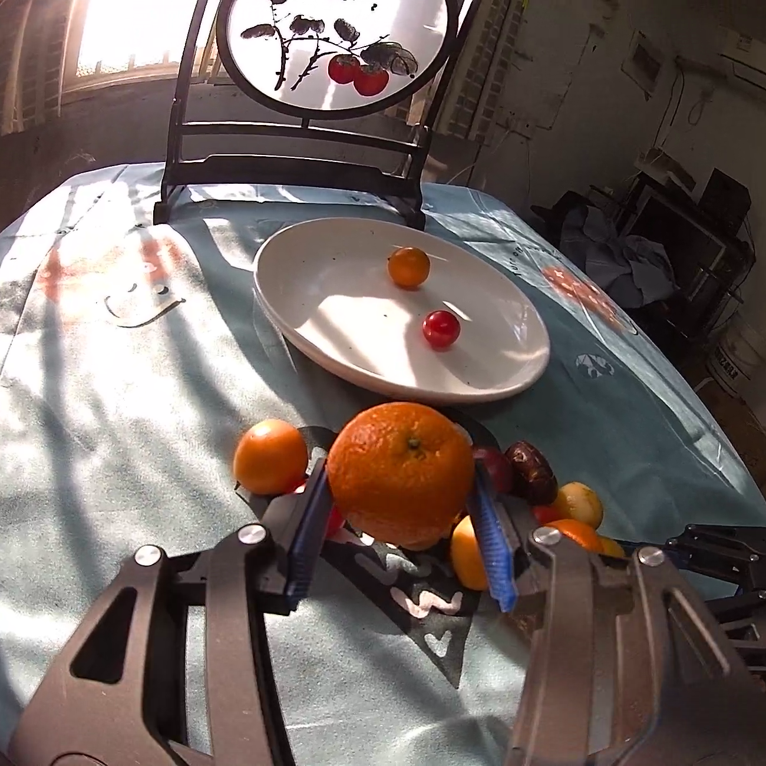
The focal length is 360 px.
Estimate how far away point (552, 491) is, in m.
0.188
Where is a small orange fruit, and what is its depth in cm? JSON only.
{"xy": [272, 458], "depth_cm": 16.0}
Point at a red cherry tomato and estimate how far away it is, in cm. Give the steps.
Pixel: (442, 328)
Edges: (427, 340), (455, 316)
Apparent size = √((455 − 427)² + (340 − 316)²) = 37 px
Real size ≈ 2.9 cm
Depth = focal length × real size / apparent size = 360 × 2.9 / 37 = 28.2 cm
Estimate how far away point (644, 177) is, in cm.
112.3
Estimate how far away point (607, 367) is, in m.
0.327
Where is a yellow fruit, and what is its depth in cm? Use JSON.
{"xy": [465, 554], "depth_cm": 15.4}
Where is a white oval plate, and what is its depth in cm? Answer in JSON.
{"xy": [324, 286], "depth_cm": 30.4}
